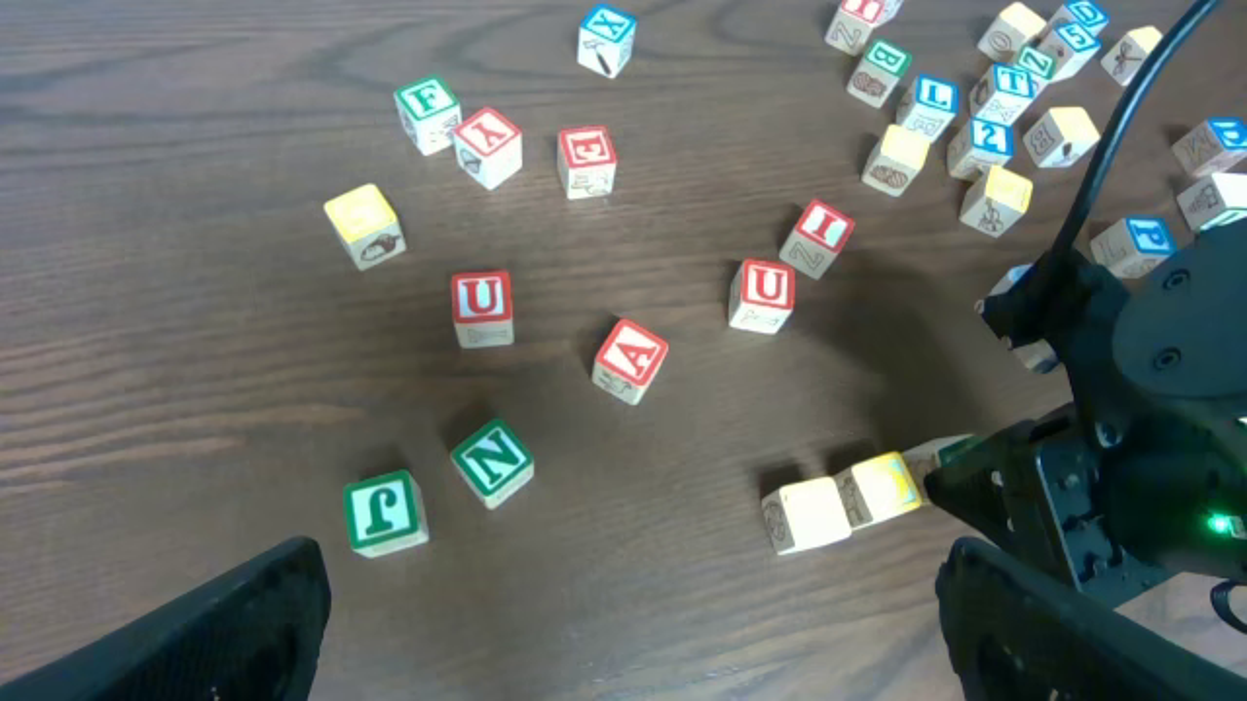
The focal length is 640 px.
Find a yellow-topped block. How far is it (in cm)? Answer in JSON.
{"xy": [357, 211], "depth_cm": 34.5}
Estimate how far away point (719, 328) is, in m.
0.380
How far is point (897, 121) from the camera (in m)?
0.466
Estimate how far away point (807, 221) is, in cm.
38.2
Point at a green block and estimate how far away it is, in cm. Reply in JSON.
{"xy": [491, 456], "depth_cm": 30.1}
